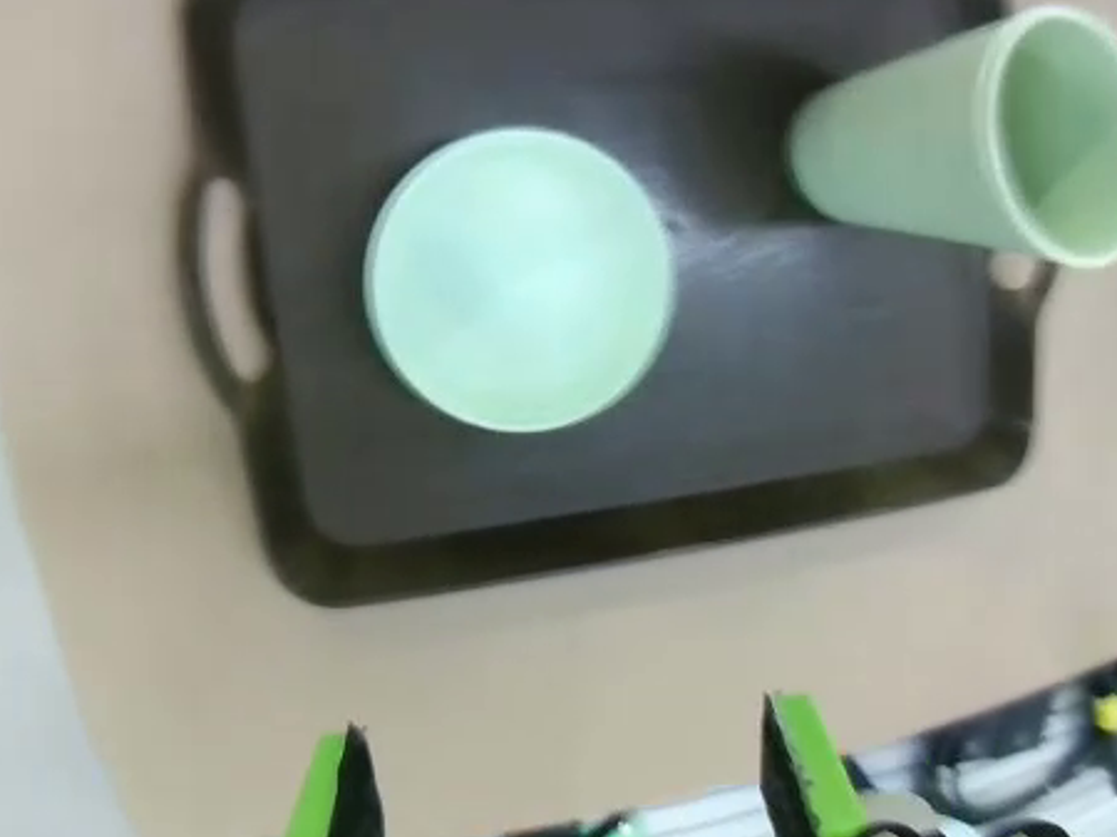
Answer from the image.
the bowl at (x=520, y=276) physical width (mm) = 132
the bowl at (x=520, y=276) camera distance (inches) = 14.2
